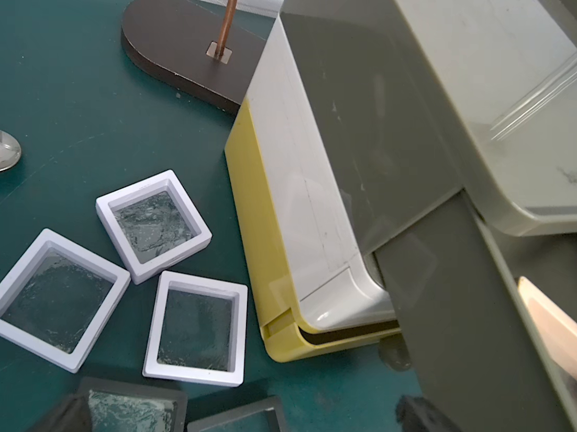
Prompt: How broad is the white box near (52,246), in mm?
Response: Approximately 70 mm.

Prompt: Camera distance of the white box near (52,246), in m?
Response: Approximately 0.252 m.

